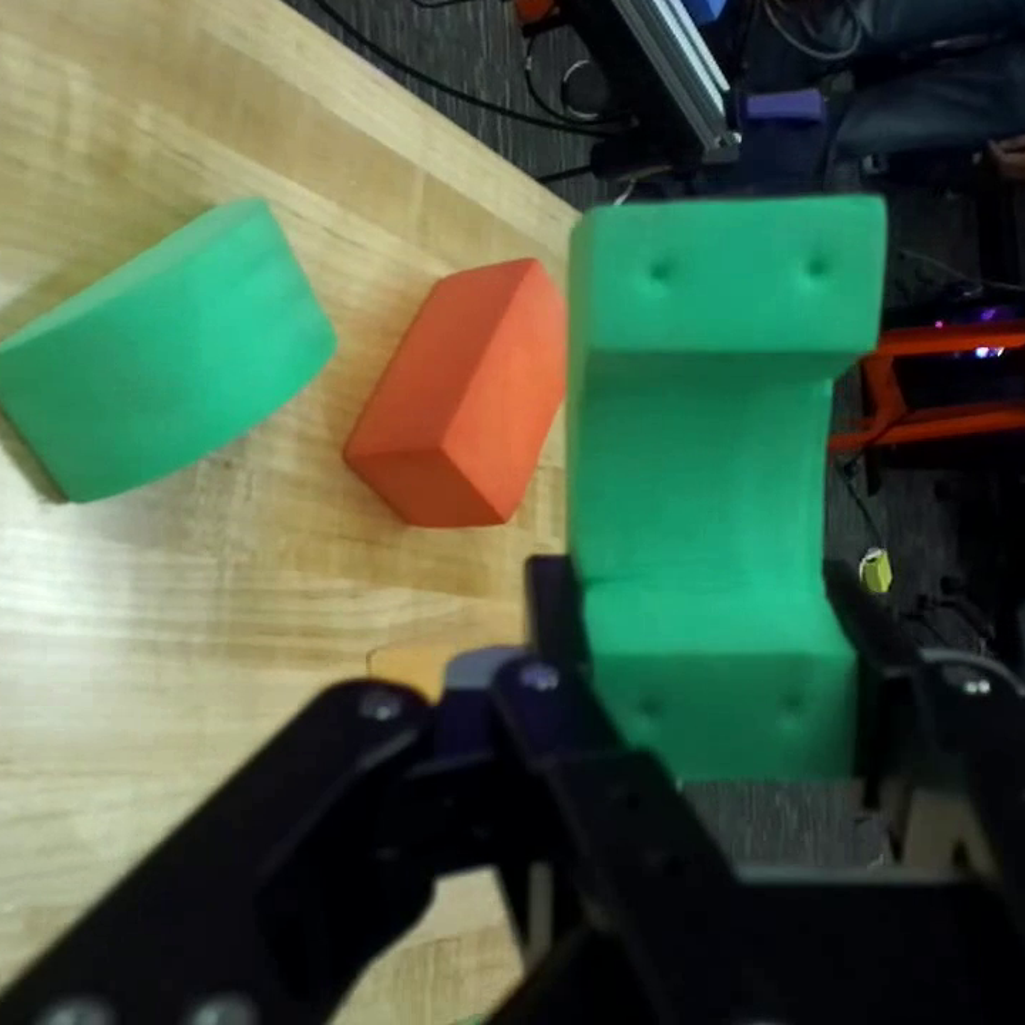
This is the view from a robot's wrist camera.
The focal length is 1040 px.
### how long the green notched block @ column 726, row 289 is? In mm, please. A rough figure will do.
about 79 mm

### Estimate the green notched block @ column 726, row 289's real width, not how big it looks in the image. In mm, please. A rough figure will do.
about 37 mm

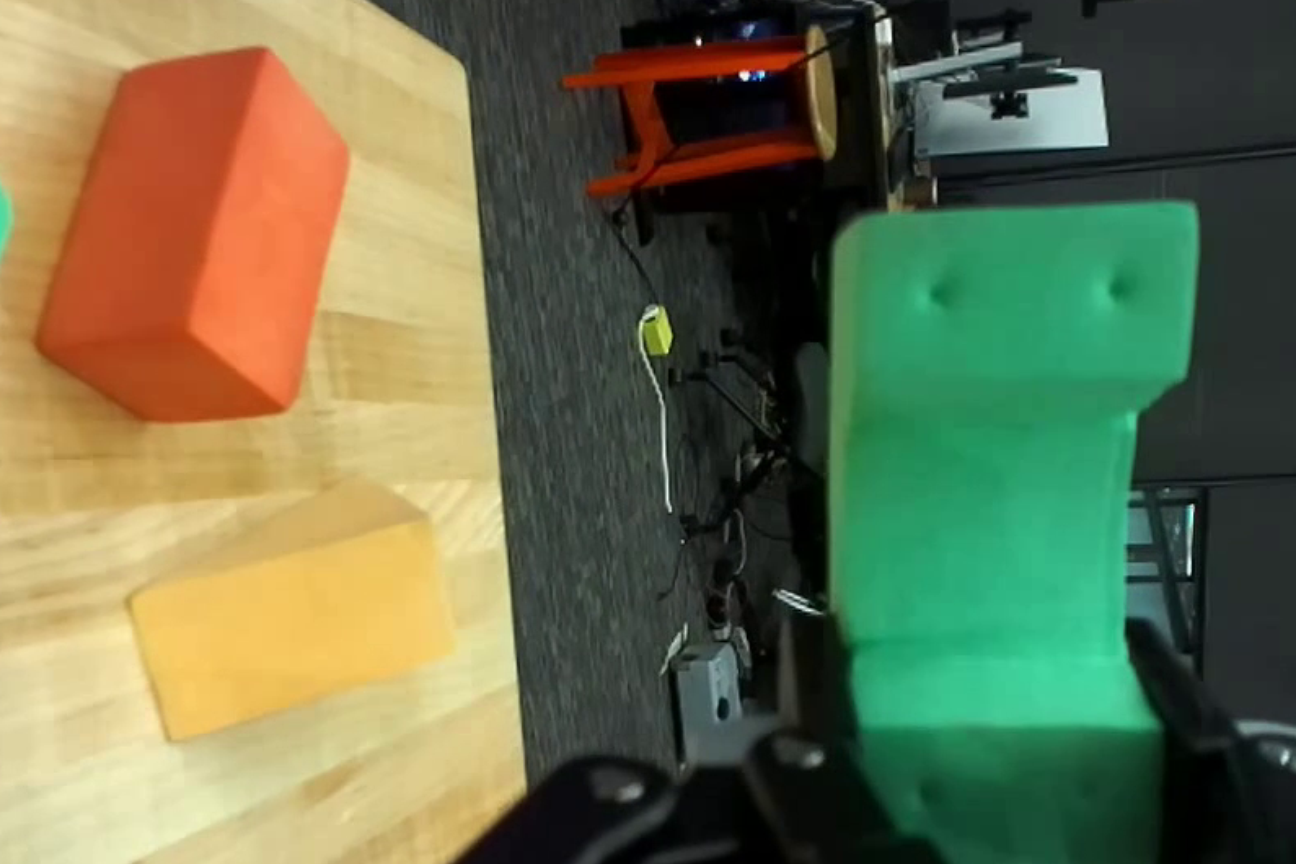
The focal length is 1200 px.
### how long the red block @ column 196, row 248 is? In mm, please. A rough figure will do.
about 84 mm

